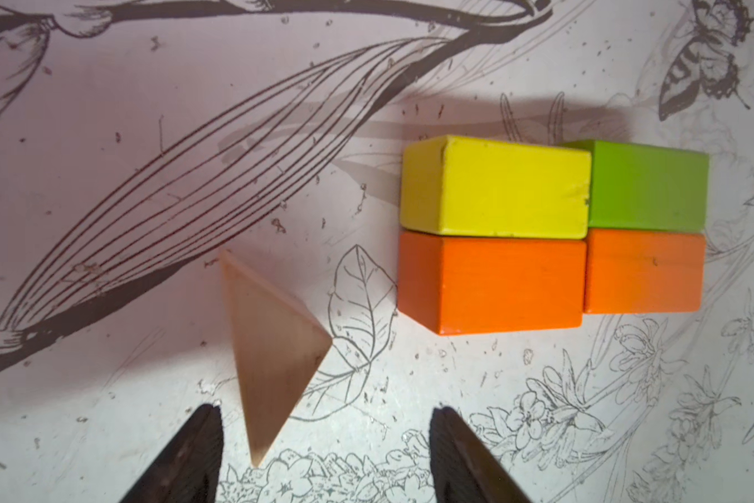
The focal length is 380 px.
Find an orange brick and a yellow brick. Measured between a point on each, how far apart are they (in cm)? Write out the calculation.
Orange brick: pixel (475, 285), depth: about 12.3 cm
Yellow brick: pixel (478, 188), depth: about 12.2 cm
Difference across the image: about 3.0 cm
Depth difference = 12.3 - 12.2 = 0.1 cm
Total distance = sqrt(difference across the image^2 + depth difference^2) = sqrt(3.0^2 + 0.1^2) = 3.0 cm
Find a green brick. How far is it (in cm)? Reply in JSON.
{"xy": [649, 183], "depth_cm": 14.2}
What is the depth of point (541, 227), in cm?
12.9
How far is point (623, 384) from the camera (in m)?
0.183
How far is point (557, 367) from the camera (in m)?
0.171
